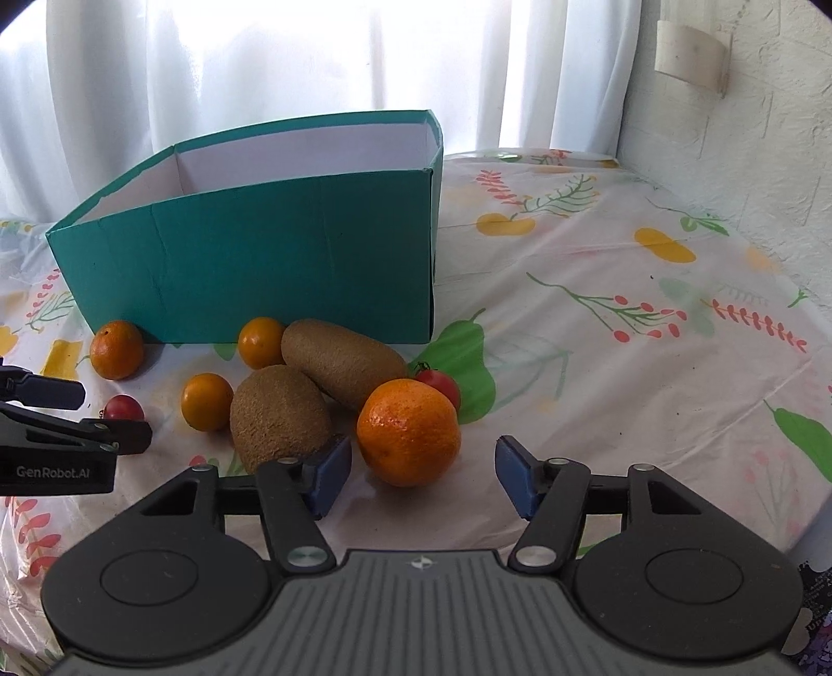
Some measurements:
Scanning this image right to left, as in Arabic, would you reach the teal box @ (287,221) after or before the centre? after
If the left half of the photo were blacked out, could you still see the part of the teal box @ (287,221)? no
